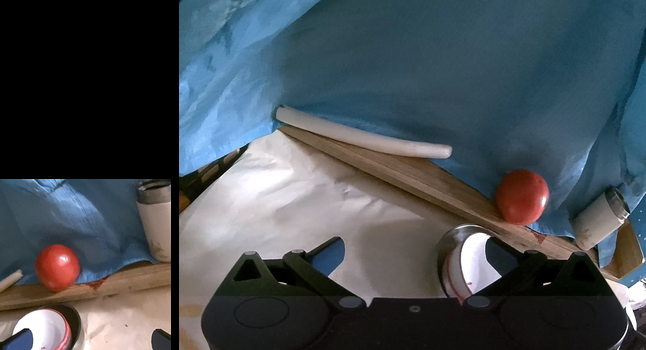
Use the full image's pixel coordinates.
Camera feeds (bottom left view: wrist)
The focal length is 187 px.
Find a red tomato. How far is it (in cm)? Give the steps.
Pixel: (57, 267)
Edge pixels: (46, 247), (69, 287)
Apparent span = sqrt((69 - 46)^2 + (287 - 247)^2) = 46 px
Physical span: about 7.0 cm
Distance from the camera = focal length * physical span / apparent span = 187 * 7.0 / 46 = 28.5 cm
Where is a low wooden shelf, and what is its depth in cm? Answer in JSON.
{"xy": [165, 272], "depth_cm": 24.5}
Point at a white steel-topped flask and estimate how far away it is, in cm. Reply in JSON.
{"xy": [163, 221], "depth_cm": 21.3}
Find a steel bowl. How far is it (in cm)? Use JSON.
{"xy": [76, 324], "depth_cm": 26.5}
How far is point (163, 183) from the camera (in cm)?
20.9
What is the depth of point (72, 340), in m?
0.251
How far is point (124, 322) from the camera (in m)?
0.291
